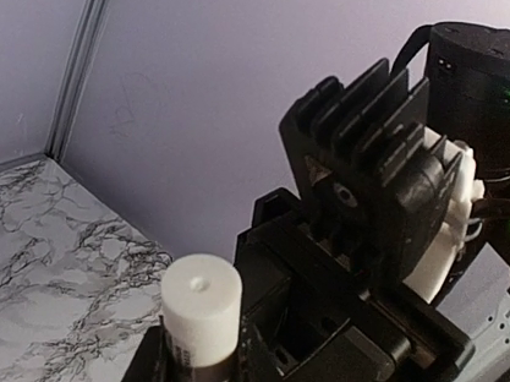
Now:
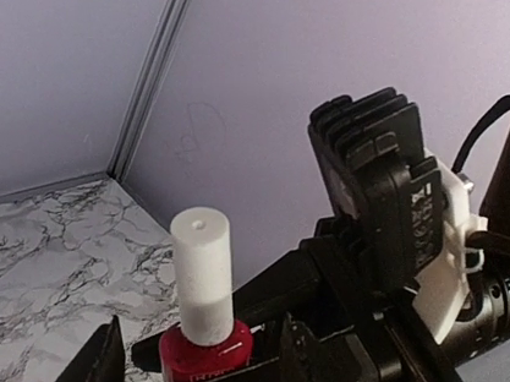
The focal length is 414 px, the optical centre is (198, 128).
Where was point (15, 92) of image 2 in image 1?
out of view
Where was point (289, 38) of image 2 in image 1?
[218, 1]
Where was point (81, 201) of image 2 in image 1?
[19, 182]
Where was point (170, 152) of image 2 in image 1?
[106, 126]
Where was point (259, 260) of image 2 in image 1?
[204, 229]
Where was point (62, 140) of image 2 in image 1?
out of view
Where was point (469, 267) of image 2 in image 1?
on the gripper
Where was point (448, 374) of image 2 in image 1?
on the gripper
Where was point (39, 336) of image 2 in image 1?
out of view
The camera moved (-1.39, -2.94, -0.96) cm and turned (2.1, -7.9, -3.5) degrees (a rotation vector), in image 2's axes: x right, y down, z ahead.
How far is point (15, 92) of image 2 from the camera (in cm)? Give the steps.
Same point in image 1: out of view, so can't triangulate
Depth ≈ 62.2 cm
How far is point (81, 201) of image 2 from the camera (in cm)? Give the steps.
Same point in image 1: (19, 182)
Lens distortion: too large to triangulate
Depth ≈ 76.3 cm
